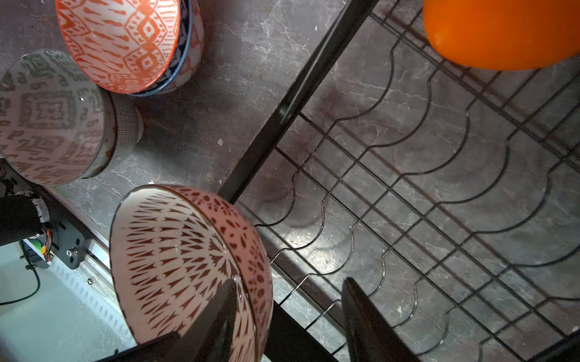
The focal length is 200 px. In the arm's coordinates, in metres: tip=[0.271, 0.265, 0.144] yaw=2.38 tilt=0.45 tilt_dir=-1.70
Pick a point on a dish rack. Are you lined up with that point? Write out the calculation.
Dish rack: pixel (403, 180)
Going straight down, the gripper lands at: (317, 212)
Error right in the image ≈ 0.081 m
Error up in the image ≈ 0.036 m
Image right, in the arm's axes = (cos(yaw), sin(yaw)) = (cos(2.38), sin(2.38)) = (-0.724, 0.690)
Image up, in the arm's axes = (-sin(yaw), cos(yaw)) = (-0.690, -0.724)
Move = error right · image right + error up · image up = 0.081 · (-0.724, 0.690) + 0.036 · (-0.690, -0.724) = (-0.083, 0.030) m
Goal = tip + move = (0.271, 0.265) + (-0.083, 0.030) = (0.188, 0.295) m
Distance to move = √((-0.083)² + 0.030²) = 0.088 m
Lined up (within 0.02 m)? 0.088 ≥ 0.02, so no
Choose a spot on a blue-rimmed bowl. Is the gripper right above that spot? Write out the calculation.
Blue-rimmed bowl: pixel (180, 54)
Going straight down, the gripper lands at: (317, 212)
Error right in the image ≈ -0.106 m
Error up in the image ≈ 0.135 m
Image right, in the arm's axes = (cos(yaw), sin(yaw)) = (cos(2.38), sin(2.38)) = (-0.724, 0.690)
Image up, in the arm's axes = (-sin(yaw), cos(yaw)) = (-0.690, -0.724)
Move = error right · image right + error up · image up = -0.106 · (-0.724, 0.690) + 0.135 · (-0.690, -0.724) = (-0.016, -0.171) m
Goal = tip + move = (0.271, 0.265) + (-0.016, -0.171) = (0.255, 0.094) m
Distance to move = √((-0.016)² + (-0.171)²) = 0.172 m
Lined up (within 0.02 m)? 0.172 ≥ 0.02, so no
